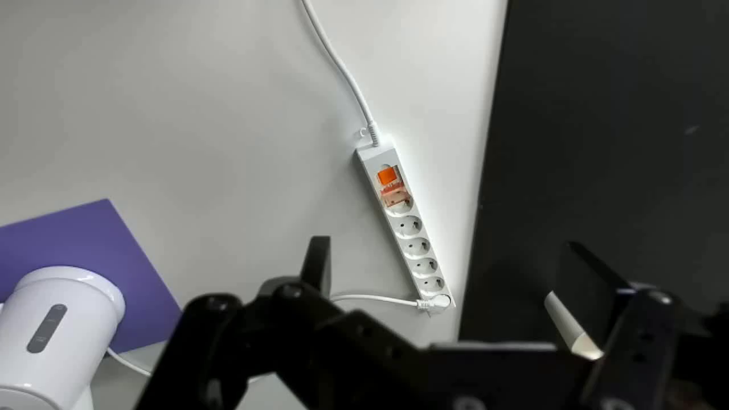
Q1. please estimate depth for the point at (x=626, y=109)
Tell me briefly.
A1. The camera is separated from the point at (x=626, y=109) by 601 millimetres.

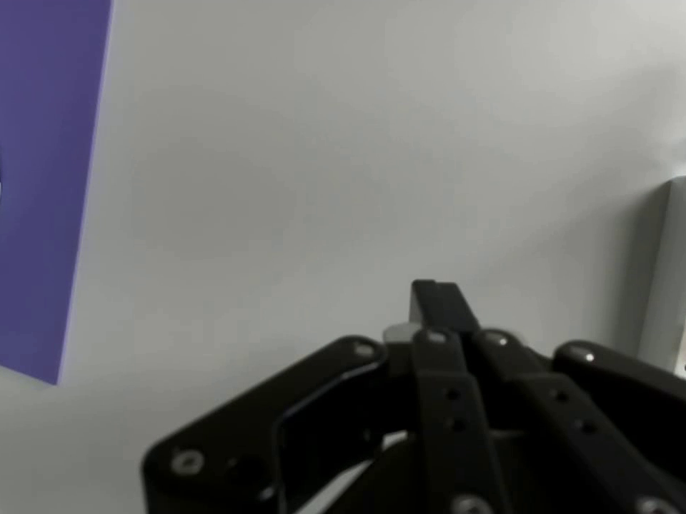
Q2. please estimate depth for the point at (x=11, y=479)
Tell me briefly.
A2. The camera is separated from the point at (x=11, y=479) by 381 millimetres.

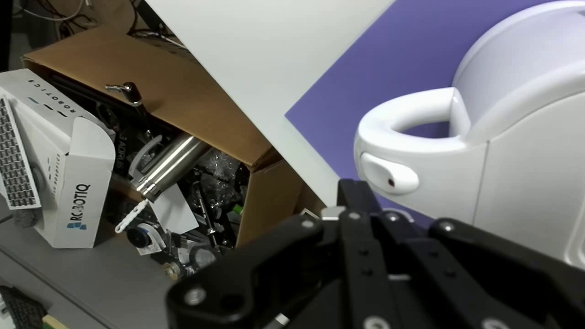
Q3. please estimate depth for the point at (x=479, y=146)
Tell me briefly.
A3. The camera is separated from the point at (x=479, y=146) by 145 millimetres.

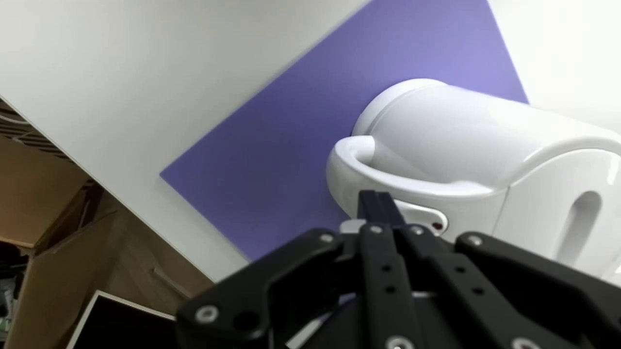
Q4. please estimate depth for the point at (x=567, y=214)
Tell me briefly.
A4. The camera is separated from the point at (x=567, y=214) by 189 millimetres.

